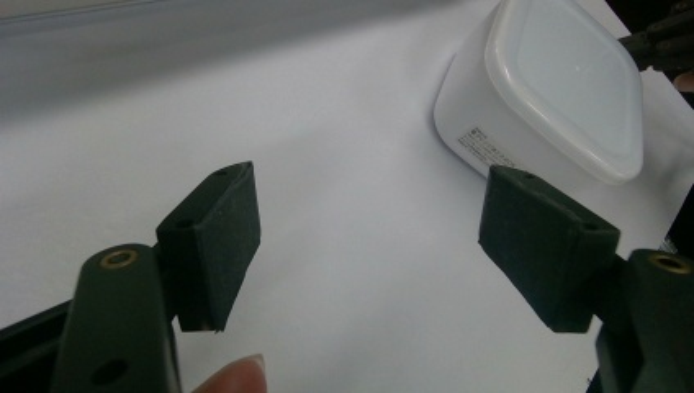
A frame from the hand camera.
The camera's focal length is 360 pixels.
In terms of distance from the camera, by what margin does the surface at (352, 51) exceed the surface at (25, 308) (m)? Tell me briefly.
About 0.110 m.
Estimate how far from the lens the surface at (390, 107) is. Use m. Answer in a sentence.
I'd say 0.227 m.
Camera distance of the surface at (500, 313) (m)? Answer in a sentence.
The depth is 0.206 m.
